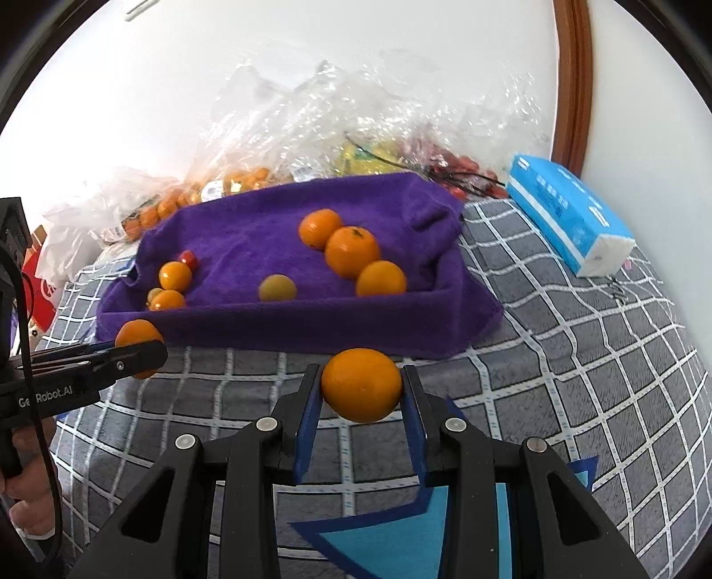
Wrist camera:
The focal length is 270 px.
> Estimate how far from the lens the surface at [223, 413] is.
Approximately 15.5 cm.
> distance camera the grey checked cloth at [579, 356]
Approximately 14.6 cm.
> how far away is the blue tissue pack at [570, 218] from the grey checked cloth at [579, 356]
Approximately 13.5 cm.
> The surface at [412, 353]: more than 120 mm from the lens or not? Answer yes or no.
Yes.
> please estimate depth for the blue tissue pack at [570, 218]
Approximately 19.5 cm.
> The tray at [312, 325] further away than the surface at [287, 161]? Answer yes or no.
No.
